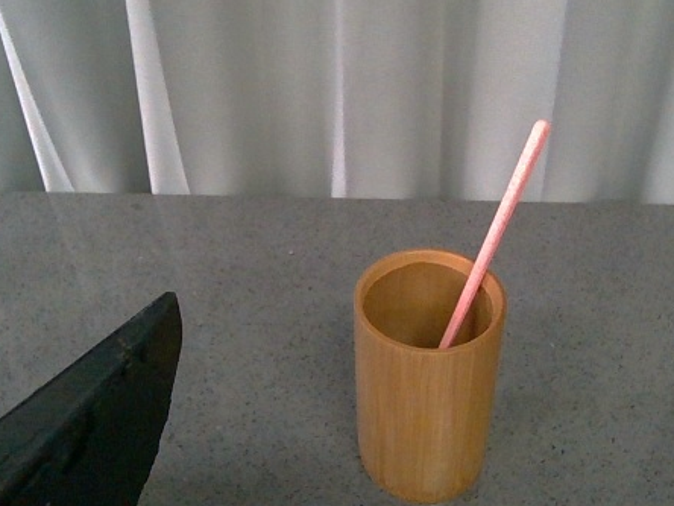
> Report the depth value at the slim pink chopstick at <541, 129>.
30.9 cm
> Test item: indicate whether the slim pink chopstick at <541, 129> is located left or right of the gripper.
right
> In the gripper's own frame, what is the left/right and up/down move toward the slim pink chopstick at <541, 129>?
right 8.0 cm and down 6.5 cm
